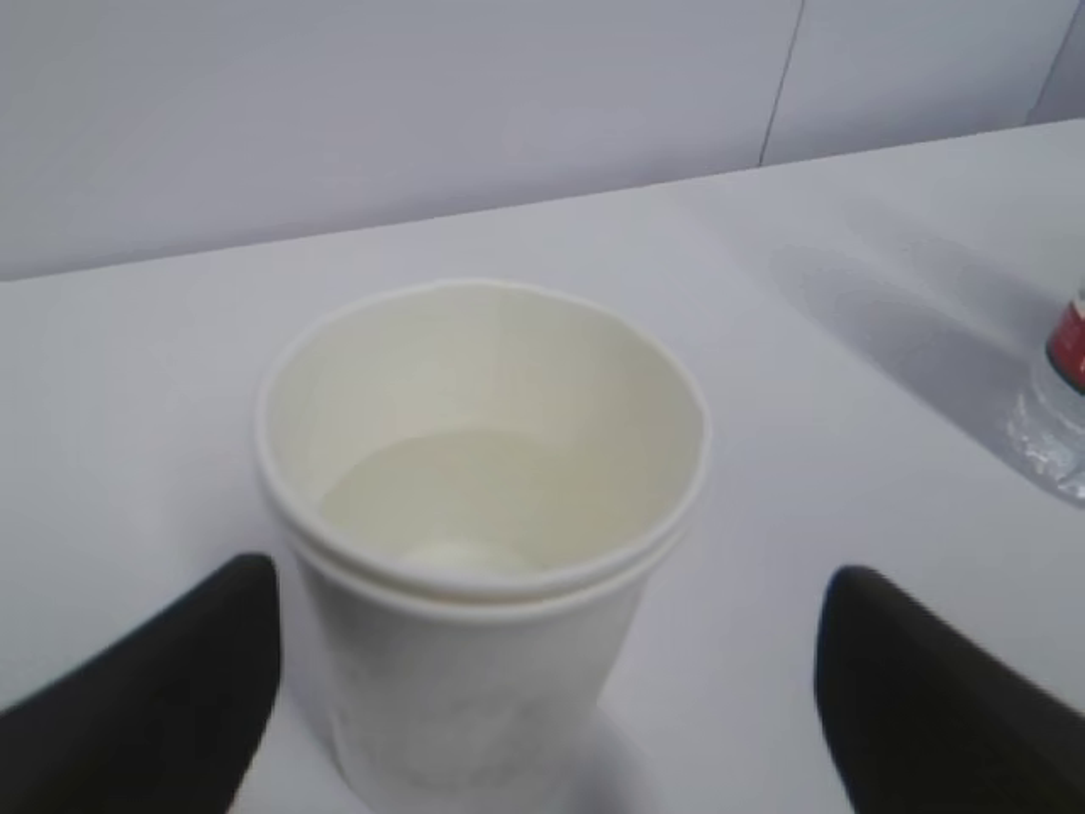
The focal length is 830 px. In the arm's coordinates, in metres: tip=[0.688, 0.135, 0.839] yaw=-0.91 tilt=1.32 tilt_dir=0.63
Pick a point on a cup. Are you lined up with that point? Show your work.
Cup: pixel (484, 450)
Going straight down, the gripper lands at: (532, 705)
Gap right in the picture ~ -0.012 m
Gap up in the picture ~ 0.055 m
Picture right, in the arm's axes = (cos(yaw), sin(yaw)) = (cos(-0.91), sin(-0.91)) = (0.614, -0.790)
Picture up, in the arm's axes = (-sin(yaw), cos(yaw)) = (0.790, 0.614)
Move = gap right * picture right + gap up * picture up = -0.012 * (0.614, -0.790) + 0.055 * (0.790, 0.614) = (0.036, 0.043) m
Goal = tip + move = (0.688, 0.135) + (0.036, 0.043) = (0.724, 0.178) m
Distance to move = sqrt(0.036**2 + 0.043**2) = 0.056 m
Lined up (within 0.02 m)? 0.056 >= 0.02, so no
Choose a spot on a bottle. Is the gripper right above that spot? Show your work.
Bottle: pixel (1045, 428)
Going straight down, the gripper lands at: (532, 705)
Gap right in the picture ~ 0.165 m
Gap up in the picture ~ 0.130 m
Picture right, in the arm's axes = (cos(yaw), sin(yaw)) = (cos(-0.91), sin(-0.91)) = (0.614, -0.790)
Picture up, in the arm's axes = (-sin(yaw), cos(yaw)) = (0.790, 0.614)
Move = gap right * picture right + gap up * picture up = 0.165 * (0.614, -0.790) + 0.130 * (0.790, 0.614) = (0.204, -0.051) m
Goal = tip + move = (0.688, 0.135) + (0.204, -0.051) = (0.892, 0.084) m
Distance to move = sqrt(0.204**2 + (-0.051)**2) = 0.210 m
Lined up (within 0.02 m)? 0.210 >= 0.02, so no
